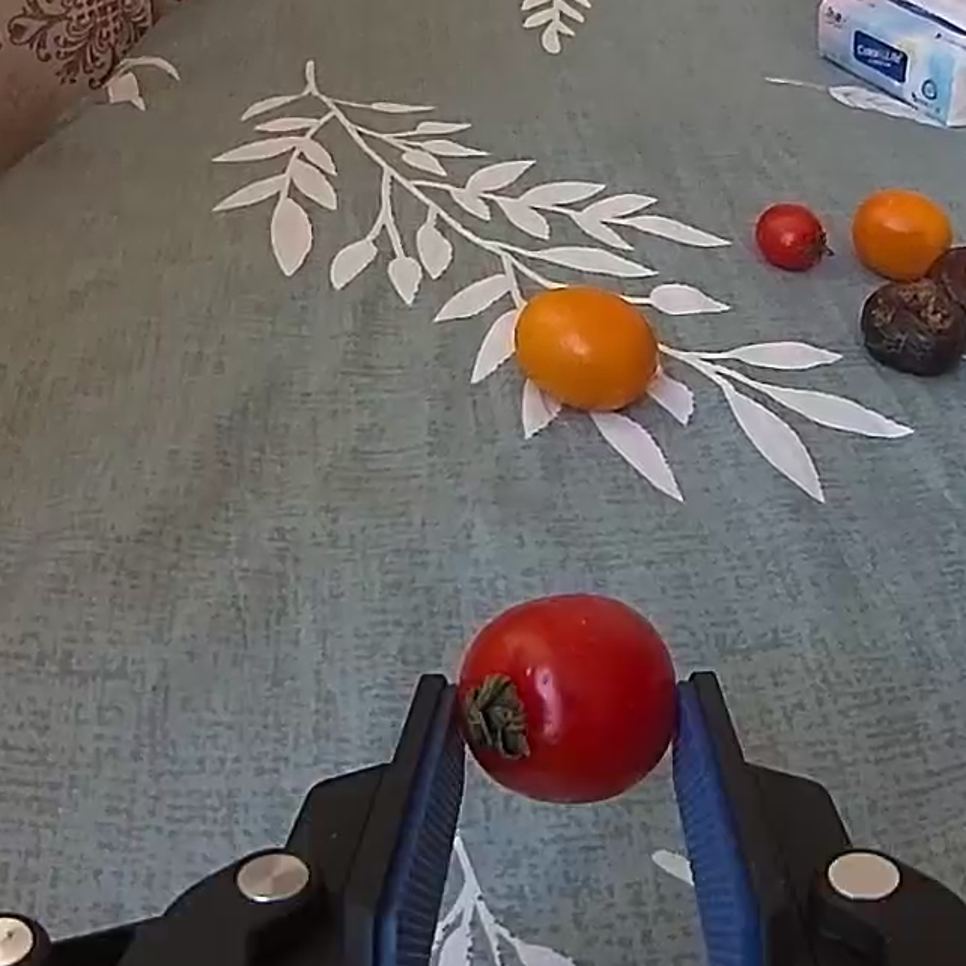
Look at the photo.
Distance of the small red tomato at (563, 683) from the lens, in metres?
0.112 metres
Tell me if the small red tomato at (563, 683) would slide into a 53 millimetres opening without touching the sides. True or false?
true
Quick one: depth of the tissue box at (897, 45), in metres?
0.497 metres
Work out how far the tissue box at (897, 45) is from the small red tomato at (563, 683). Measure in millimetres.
519 millimetres
